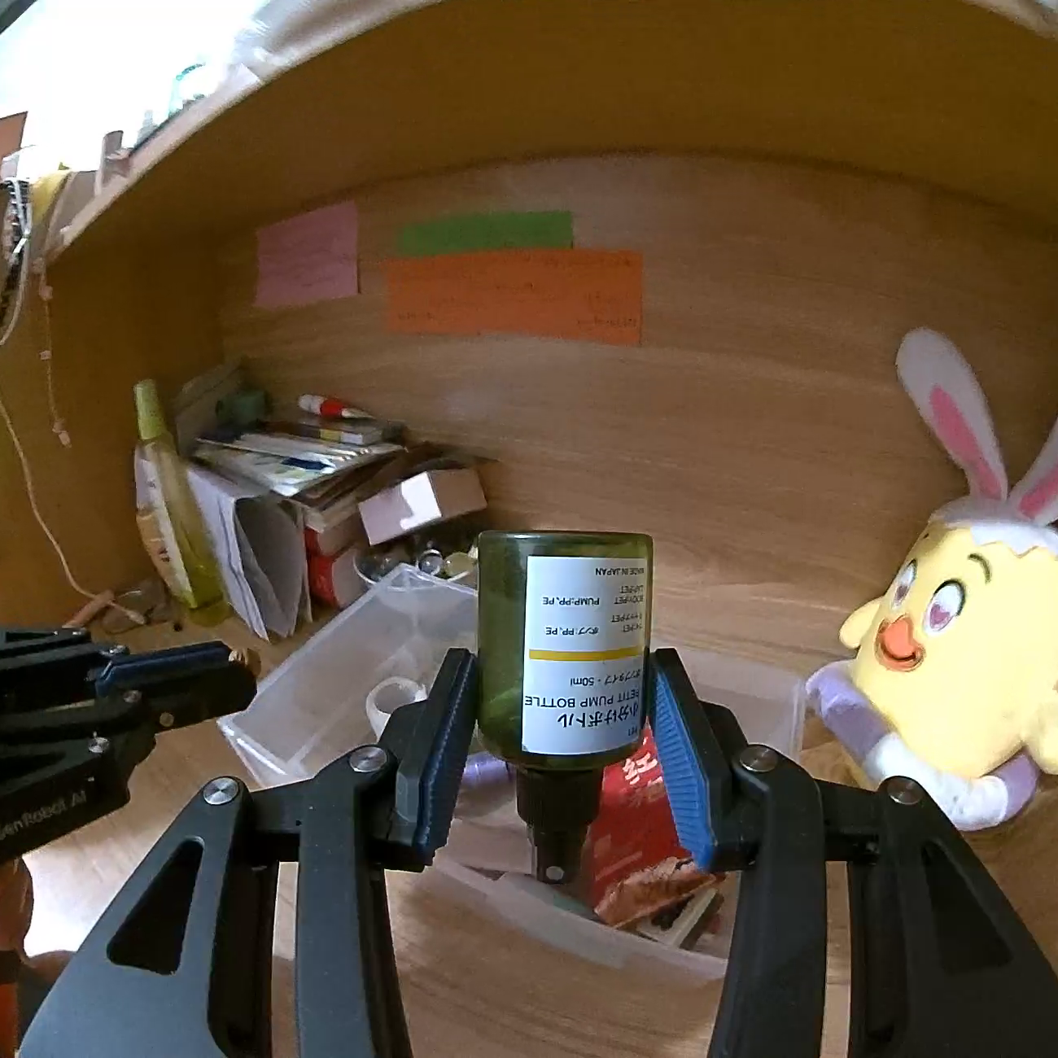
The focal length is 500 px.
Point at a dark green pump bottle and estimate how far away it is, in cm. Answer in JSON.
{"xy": [564, 601], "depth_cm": 10.1}
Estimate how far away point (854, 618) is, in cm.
31.7
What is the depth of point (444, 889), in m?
0.205
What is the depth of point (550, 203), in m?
0.283
